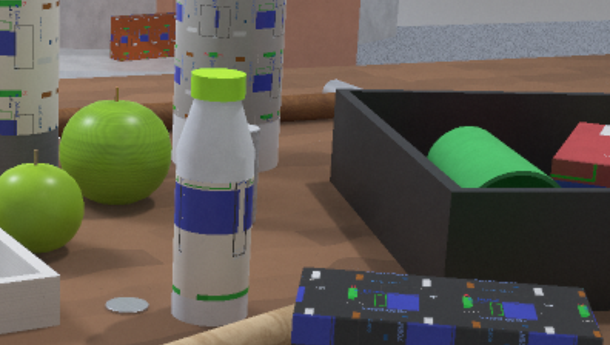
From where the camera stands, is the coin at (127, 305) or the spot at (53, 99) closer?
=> coin at (127, 305)
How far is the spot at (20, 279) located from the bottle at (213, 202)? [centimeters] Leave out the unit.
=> 11.2
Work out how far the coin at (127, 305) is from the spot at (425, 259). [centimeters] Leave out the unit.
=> 18.6
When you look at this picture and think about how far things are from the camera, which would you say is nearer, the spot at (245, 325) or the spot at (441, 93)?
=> spot at (245, 325)
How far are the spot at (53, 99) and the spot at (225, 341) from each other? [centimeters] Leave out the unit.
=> 40.2
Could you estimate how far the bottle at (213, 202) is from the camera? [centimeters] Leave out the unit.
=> 74.7
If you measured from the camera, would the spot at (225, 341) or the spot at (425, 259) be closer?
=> spot at (225, 341)
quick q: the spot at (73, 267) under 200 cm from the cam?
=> yes
